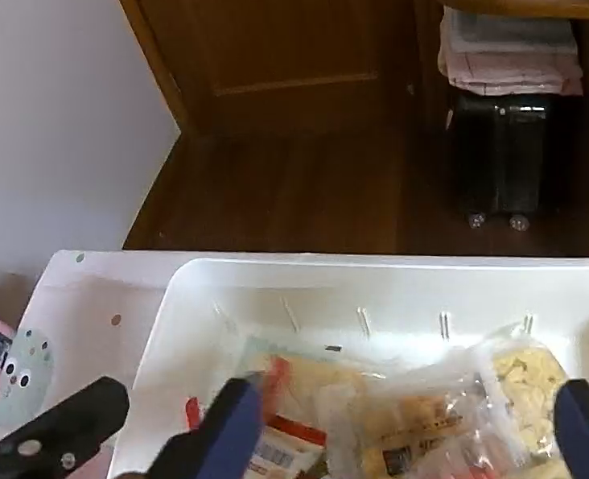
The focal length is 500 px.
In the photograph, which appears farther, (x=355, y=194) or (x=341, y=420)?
(x=355, y=194)

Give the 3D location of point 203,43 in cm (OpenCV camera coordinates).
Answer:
(-30.2, -59.5, 141.8)

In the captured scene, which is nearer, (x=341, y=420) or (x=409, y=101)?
(x=341, y=420)

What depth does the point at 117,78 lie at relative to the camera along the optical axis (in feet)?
4.47

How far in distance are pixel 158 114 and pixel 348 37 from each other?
0.68 meters

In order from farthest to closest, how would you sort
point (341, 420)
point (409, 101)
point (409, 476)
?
point (409, 101), point (341, 420), point (409, 476)

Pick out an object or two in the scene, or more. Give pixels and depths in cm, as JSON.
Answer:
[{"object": "packets", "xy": [454, 466], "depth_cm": 24.6}]

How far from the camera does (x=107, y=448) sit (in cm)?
37.6

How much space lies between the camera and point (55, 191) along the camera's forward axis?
3.842 ft

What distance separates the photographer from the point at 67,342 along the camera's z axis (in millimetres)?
464

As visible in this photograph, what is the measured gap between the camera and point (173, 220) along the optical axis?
1.53m

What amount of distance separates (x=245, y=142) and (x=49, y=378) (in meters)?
1.31

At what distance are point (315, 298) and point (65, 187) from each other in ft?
3.55

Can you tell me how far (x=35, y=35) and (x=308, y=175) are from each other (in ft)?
2.94

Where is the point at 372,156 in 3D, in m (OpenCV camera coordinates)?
(0.231, -0.250, 1.454)

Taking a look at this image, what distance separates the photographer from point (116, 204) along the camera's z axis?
1.41 meters

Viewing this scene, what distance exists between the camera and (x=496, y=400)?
272 millimetres

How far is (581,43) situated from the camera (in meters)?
0.77
